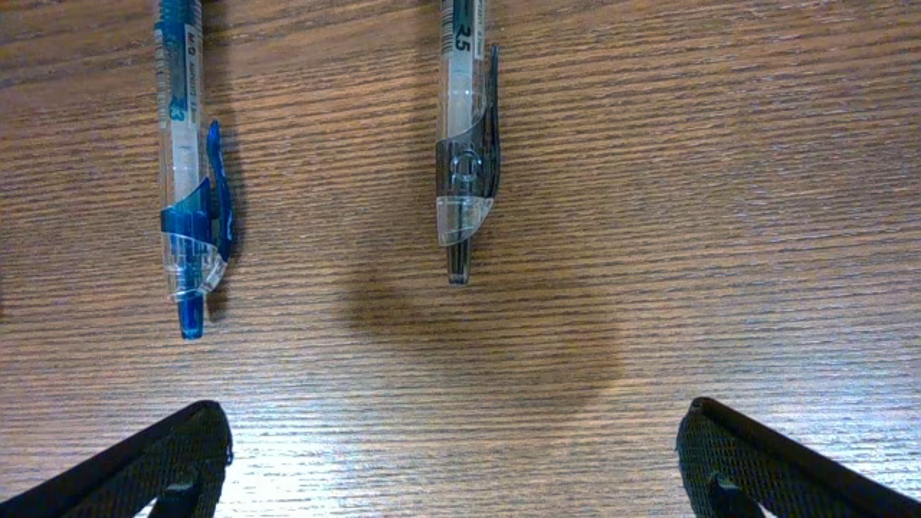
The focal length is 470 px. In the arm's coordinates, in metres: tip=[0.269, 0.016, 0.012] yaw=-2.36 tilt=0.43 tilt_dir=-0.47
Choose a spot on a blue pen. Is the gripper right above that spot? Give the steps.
Blue pen: pixel (196, 258)
Spot straight below the gripper: (472, 389)
Error right in the picture ≈ -0.068 m
Error up in the picture ≈ 0.032 m
Picture right, in the arm's axes = (cos(yaw), sin(yaw)) = (cos(-2.36), sin(-2.36)) = (-0.710, -0.704)
Picture up, in the arm's axes = (-sin(yaw), cos(yaw)) = (0.704, -0.710)
Move = error right · picture right + error up · picture up = -0.068 · (-0.710, -0.704) + 0.032 · (0.704, -0.710) = (0.071, 0.025) m
Goal = tip + move = (0.269, 0.016) + (0.071, 0.025) = (0.340, 0.041) m
Distance to move = √(0.071² + 0.025²) = 0.075 m
Lined up (within 0.02 m)? 0.075 ≥ 0.02, so no
